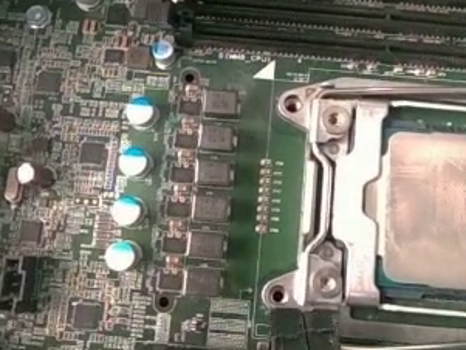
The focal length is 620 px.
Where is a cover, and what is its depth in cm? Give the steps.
Pixel: (448, 209)
Edges: (449, 133), (449, 288)
Size in the image = 288 - 133 = 155 px
Physical size ~ 4.3 cm
Distance = focal length * physical size / size in the image = 620 * 4.3 / 155 = 17.2 cm
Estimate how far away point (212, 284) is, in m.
0.169
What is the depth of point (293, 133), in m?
0.185
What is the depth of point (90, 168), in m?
0.182
